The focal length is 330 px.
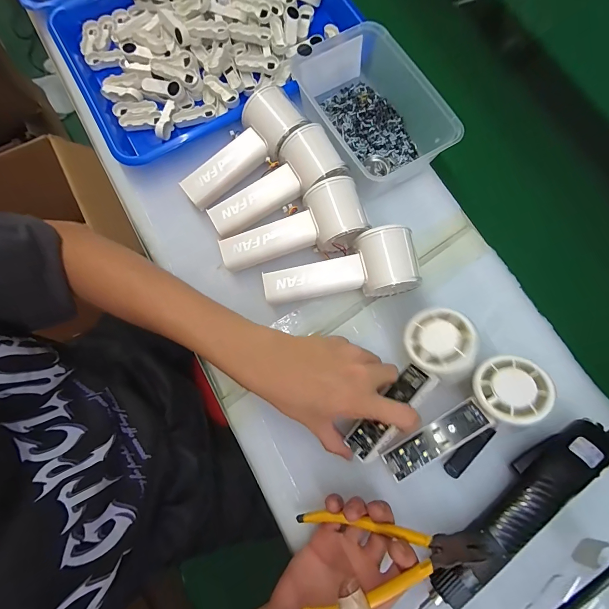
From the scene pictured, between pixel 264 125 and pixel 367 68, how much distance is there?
15.5 cm

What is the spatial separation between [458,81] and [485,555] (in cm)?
135.4

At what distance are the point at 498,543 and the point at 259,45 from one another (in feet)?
1.837

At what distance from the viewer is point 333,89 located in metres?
0.396

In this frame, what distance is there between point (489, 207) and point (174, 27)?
992 mm

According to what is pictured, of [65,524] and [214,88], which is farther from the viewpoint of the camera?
[214,88]

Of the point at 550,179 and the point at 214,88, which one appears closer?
the point at 214,88

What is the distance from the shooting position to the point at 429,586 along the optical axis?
28.2 centimetres

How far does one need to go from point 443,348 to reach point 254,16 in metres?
0.435

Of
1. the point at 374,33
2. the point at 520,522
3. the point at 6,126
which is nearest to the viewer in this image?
the point at 520,522

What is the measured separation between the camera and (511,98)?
104.4 cm

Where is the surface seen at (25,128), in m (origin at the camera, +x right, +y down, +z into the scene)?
(-0.776, -0.490, 0.928)

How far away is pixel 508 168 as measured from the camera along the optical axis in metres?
1.070

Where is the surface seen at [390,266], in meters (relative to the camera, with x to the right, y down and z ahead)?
(0.078, -0.034, 0.302)

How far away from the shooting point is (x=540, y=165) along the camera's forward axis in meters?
0.983

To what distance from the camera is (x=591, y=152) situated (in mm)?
853

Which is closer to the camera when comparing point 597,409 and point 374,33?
point 597,409

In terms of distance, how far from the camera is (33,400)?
297 mm

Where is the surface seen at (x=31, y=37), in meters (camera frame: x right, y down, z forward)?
(-1.171, -1.144, 1.431)

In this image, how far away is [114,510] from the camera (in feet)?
0.953

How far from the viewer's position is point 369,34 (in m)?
0.360

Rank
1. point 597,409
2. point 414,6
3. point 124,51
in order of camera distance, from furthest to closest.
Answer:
point 414,6 → point 124,51 → point 597,409

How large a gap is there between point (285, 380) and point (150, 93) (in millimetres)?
368
